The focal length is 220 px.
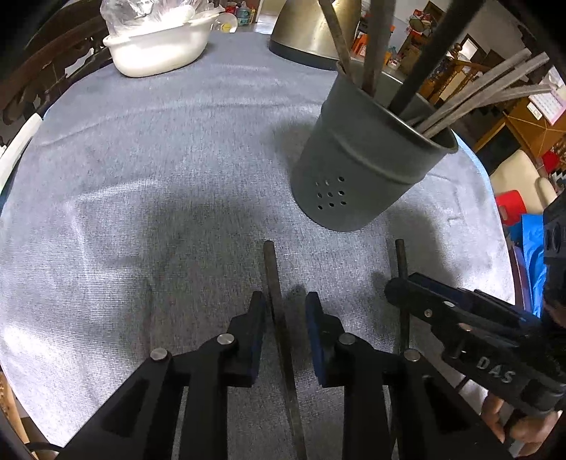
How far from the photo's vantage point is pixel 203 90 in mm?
206

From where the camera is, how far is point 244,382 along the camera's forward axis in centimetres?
6.8

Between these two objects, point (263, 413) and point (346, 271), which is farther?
point (346, 271)

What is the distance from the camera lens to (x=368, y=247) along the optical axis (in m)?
0.17

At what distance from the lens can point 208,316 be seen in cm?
12.5

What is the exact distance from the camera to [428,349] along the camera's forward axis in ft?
0.48

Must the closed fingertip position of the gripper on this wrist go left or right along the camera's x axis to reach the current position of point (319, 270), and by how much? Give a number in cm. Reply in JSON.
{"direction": "right", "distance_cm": 2.6}

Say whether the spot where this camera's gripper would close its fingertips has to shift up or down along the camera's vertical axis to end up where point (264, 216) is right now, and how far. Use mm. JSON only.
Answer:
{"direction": "up", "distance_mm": 55}

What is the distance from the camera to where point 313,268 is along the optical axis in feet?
0.51

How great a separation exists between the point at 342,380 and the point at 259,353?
3.7 cm

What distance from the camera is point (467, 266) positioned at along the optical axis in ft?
0.60

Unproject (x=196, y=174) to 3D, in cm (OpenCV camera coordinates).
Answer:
(-7.1, -5.5, 16.1)

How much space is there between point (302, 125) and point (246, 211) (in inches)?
5.04

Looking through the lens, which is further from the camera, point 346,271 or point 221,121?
point 221,121

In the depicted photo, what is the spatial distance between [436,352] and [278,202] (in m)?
0.20

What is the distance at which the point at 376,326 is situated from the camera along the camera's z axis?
14.7 cm

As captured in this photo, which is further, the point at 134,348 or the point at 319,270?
the point at 319,270

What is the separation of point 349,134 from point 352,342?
99 millimetres

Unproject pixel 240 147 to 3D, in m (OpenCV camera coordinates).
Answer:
(-0.040, -0.087, 0.183)

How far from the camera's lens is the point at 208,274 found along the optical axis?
5.39 inches

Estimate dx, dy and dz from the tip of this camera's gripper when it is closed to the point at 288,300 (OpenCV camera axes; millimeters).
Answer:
(3, 5, 11)

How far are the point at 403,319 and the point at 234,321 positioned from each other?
0.448 feet

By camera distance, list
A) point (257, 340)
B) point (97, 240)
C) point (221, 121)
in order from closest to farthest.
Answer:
point (257, 340) → point (97, 240) → point (221, 121)

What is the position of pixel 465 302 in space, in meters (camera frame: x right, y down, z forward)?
(0.122, 0.040, 0.104)

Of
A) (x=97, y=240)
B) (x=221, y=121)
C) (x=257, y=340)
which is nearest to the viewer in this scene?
(x=257, y=340)

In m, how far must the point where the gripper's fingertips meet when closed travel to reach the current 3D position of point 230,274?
0.04

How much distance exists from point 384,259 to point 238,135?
17.5 cm
